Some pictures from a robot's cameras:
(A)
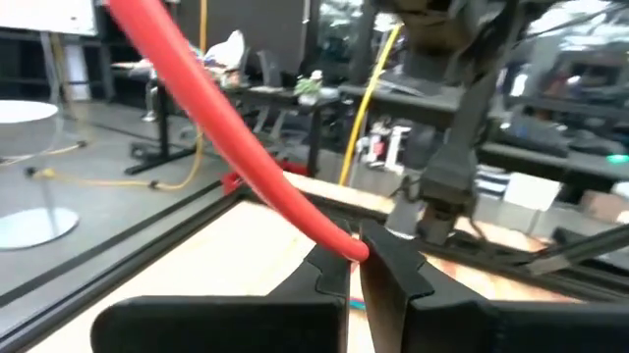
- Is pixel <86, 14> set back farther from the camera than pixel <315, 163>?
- Yes.
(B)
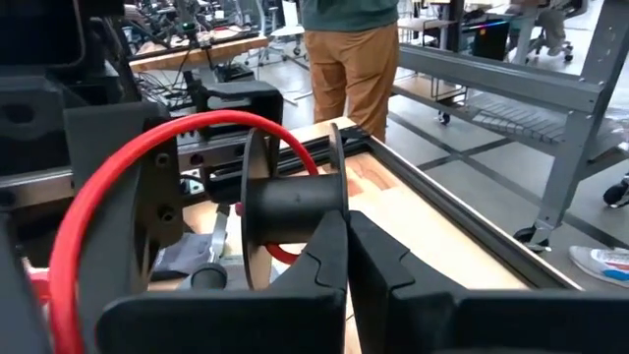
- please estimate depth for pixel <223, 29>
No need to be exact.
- Approximately 7ft.
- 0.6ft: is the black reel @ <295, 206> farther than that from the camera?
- No.
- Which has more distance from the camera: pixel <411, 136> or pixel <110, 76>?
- Pixel <411, 136>.
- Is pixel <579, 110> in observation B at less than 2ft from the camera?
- No.
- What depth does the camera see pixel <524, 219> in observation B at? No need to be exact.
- Approximately 5ft.
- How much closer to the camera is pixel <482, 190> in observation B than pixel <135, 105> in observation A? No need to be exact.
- 9ft.
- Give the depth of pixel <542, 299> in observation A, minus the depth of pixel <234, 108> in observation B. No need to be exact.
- 1ft.
